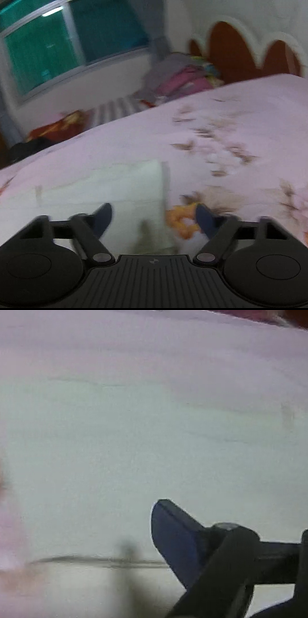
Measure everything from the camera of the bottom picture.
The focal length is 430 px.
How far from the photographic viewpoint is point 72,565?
0.19 m

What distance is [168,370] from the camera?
37.4cm

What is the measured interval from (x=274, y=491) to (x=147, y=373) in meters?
0.15

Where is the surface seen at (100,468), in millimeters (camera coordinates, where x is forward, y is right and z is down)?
(250, -32, 2)

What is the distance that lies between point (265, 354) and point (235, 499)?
0.28m

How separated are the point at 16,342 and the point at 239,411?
0.20 metres

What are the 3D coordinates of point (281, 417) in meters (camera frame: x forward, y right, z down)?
(0.385, 0.121, -0.040)

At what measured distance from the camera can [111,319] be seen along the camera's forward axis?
0.41 m

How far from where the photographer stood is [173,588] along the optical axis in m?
0.20

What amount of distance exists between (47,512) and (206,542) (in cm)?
11.8

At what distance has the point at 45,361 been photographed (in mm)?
315

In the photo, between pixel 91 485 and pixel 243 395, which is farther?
pixel 243 395

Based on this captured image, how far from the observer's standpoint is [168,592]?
20.2 cm

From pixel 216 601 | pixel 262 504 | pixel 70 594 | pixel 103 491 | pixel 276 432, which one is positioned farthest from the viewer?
pixel 276 432

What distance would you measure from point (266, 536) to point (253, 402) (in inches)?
6.48

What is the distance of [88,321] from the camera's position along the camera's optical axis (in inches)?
15.54

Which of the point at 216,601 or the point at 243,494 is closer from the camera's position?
the point at 216,601

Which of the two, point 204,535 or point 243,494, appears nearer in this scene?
point 204,535

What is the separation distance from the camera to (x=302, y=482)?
0.32 m

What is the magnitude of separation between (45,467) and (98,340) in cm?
17.8

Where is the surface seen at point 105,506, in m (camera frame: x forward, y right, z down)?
(0.228, -0.026, 0.023)

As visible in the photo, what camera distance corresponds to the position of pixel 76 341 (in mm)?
356

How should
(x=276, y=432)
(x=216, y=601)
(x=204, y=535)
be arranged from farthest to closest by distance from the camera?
(x=276, y=432)
(x=204, y=535)
(x=216, y=601)
